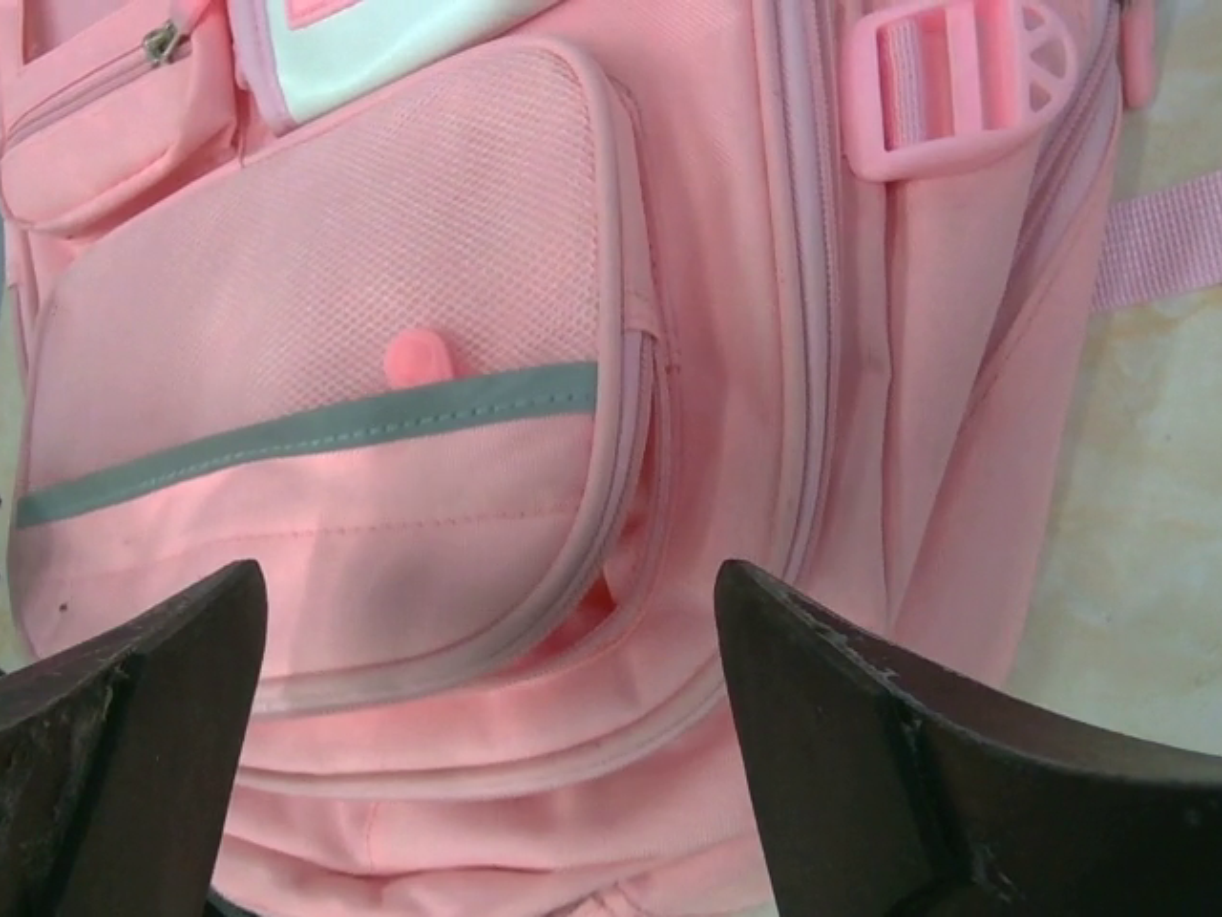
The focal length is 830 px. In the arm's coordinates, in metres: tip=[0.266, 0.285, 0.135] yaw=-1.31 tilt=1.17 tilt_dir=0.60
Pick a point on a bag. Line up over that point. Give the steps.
Bag: pixel (550, 300)
Where the gripper would land: (526, 580)
Error right in the image ≈ 0.008 m
Error up in the image ≈ 0.053 m
Image right, in the arm's axes = (cos(yaw), sin(yaw)) = (cos(-1.31), sin(-1.31)) = (0.258, -0.966)
Image up, in the arm's axes = (-sin(yaw), cos(yaw)) = (0.966, 0.258)
Move = error right * image right + error up * image up = 0.008 * (0.258, -0.966) + 0.053 * (0.966, 0.258) = (0.053, 0.006) m
New position = tip + move = (0.266, 0.285) + (0.053, 0.006) = (0.319, 0.291) m
Distance to move = sqrt(0.053^2 + 0.006^2) = 0.053 m
Lined up before moving (within 0.02 m)? 0.053 >= 0.02, so no
